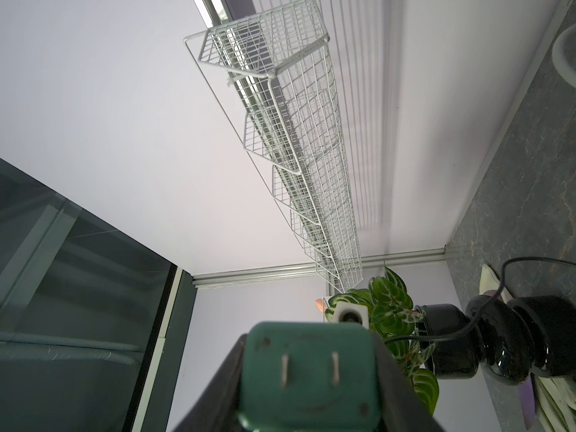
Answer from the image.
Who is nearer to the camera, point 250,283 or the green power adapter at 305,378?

The green power adapter at 305,378

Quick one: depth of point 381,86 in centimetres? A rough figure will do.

~36 cm

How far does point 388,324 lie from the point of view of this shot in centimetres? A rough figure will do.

~28 cm

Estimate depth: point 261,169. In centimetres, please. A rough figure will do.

~50 cm

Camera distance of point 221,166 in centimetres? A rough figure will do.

~51 cm

